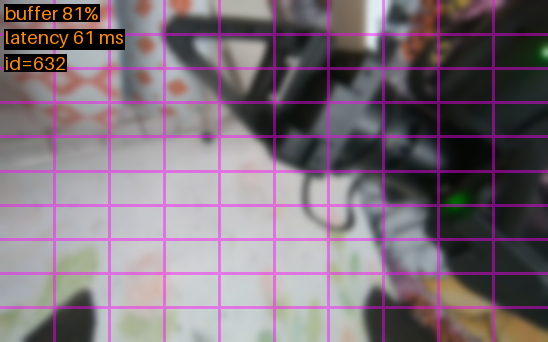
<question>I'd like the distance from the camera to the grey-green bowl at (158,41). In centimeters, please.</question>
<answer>~14.4 centimetres</answer>
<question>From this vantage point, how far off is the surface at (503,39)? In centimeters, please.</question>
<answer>~15.1 centimetres</answer>
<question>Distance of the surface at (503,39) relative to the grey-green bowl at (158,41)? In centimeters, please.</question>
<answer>~17.7 centimetres</answer>
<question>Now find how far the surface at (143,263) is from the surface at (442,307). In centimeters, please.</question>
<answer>~62.5 centimetres</answer>
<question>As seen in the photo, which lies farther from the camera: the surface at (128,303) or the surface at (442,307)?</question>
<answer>the surface at (442,307)</answer>
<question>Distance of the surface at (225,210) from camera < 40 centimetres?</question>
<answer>yep</answer>
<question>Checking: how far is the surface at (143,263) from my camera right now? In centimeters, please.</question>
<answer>~23.5 centimetres</answer>
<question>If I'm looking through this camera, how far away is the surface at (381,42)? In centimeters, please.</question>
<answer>~16.9 centimetres</answer>
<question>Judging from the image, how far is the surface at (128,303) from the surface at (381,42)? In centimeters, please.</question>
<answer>~25.7 centimetres</answer>
